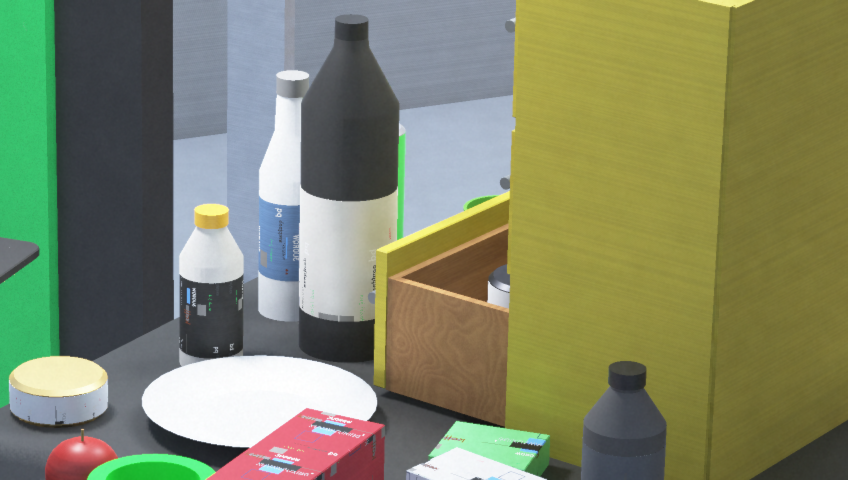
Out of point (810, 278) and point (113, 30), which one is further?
point (113, 30)

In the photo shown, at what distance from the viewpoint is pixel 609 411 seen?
105.60 inches

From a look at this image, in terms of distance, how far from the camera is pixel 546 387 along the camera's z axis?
2.882 m

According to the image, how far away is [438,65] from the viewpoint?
683.3 cm

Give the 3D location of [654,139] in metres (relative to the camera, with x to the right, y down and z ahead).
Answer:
(0.186, -0.081, 2.745)

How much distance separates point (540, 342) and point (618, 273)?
0.360ft

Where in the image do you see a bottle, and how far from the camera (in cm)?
(345, 195), 303.2 cm

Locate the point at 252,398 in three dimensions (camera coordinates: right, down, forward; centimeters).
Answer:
(-15.1, 13.9, 299.4)

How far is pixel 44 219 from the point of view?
424.2 centimetres

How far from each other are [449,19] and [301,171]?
377.3 centimetres

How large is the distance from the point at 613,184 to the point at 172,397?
45.7 centimetres

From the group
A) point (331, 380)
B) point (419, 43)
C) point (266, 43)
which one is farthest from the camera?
point (419, 43)

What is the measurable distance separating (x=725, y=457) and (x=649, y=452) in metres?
0.157

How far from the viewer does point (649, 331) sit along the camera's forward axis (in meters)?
2.800

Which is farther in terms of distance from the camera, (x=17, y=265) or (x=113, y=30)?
(x=113, y=30)

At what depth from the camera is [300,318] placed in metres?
3.106

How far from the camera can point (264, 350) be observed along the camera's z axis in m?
3.110

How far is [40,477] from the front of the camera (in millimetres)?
2837
